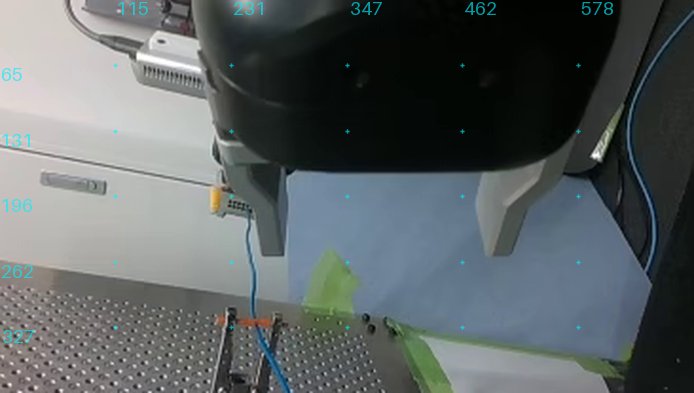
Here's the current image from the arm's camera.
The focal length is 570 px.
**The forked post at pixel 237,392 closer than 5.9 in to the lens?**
nope

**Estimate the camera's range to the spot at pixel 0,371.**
approx. 19 in

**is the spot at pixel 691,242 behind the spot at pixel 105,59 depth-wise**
nope

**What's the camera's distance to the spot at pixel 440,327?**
approx. 36 in

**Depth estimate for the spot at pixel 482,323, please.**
approx. 37 in

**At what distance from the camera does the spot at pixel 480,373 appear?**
approx. 28 in

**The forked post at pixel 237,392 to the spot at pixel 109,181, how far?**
approx. 35 in

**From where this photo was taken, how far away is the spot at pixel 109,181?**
approx. 44 in

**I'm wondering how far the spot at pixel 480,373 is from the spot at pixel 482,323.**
approx. 9 in

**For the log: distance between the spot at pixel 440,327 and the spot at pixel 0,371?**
approx. 25 in

